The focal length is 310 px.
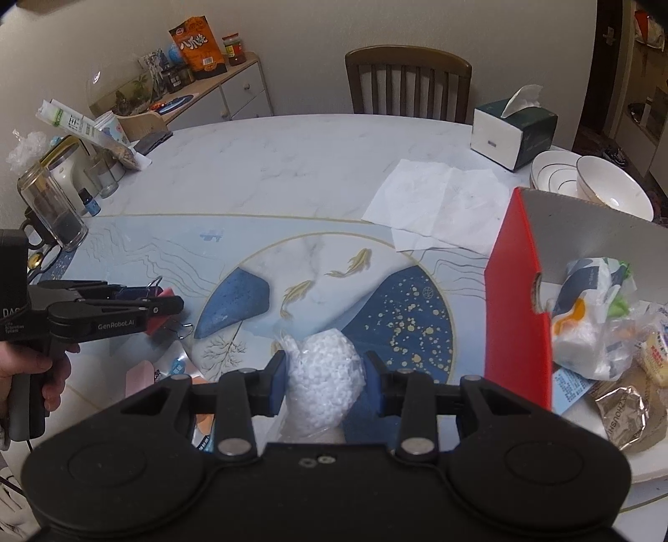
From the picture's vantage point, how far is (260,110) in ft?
3.59

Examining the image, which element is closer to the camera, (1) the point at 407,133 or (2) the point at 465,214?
(2) the point at 465,214

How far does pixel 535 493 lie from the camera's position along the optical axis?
3.6 centimetres

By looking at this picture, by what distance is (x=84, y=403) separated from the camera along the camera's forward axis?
253mm

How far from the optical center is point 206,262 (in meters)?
0.35

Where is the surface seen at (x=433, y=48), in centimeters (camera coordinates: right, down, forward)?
(35.5, -79.6, 77.7)

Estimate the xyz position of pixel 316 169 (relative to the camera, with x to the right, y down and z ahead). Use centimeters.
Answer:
(-1.6, -16.7, 42.8)

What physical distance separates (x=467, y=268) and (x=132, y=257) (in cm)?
42.9

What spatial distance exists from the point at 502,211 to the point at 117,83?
111.3 cm

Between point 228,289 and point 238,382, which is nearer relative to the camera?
point 238,382

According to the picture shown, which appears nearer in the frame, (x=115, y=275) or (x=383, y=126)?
(x=115, y=275)

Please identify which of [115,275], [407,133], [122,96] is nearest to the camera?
[115,275]

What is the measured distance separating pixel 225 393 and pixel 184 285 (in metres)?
0.29

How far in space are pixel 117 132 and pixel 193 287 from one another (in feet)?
2.11

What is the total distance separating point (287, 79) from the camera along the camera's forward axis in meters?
1.05

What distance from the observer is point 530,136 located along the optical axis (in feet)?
1.10

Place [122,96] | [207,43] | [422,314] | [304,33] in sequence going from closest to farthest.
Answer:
[422,314], [122,96], [207,43], [304,33]

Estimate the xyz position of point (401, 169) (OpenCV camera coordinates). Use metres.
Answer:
(0.101, -0.160, 0.401)

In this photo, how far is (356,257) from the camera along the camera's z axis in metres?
0.32

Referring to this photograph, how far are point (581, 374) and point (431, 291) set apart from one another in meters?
0.16

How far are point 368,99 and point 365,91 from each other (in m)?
0.04

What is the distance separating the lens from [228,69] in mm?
914

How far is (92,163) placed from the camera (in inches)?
18.80
